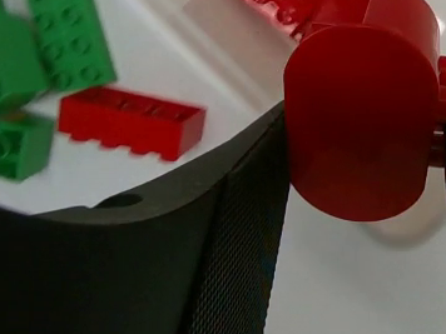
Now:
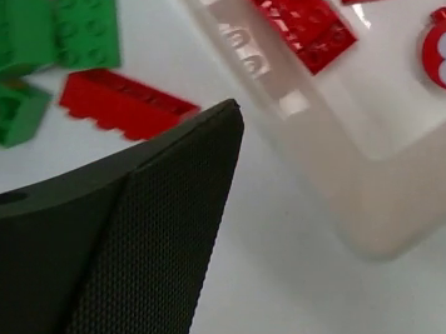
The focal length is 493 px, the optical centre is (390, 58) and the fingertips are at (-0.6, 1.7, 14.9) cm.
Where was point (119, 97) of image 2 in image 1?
[119, 113]
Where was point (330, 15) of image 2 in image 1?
out of view
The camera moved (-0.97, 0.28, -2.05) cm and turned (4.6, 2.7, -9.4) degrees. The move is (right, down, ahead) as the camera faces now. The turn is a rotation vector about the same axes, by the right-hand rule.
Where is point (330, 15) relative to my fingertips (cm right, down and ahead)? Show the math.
In image 1: out of view, so can't triangulate
Depth by eye ≈ 26.2 cm
Right of the camera = (x − centre x) × depth ÷ focal length = (330 − 390) × 26.2 ÷ 493 = -3.2 cm
Down from the camera = (y − centre y) × depth ÷ focal length = (15 − 58) × 26.2 ÷ 493 = -2.3 cm
From the fingertips = (right, down, depth) − fingertips = (-3.2, -2.3, 26.2) − (-0.6, 1.7, 14.9) = (-2.6, -4.0, 11.3) cm
If I closed now, would that point be between the fingertips? no
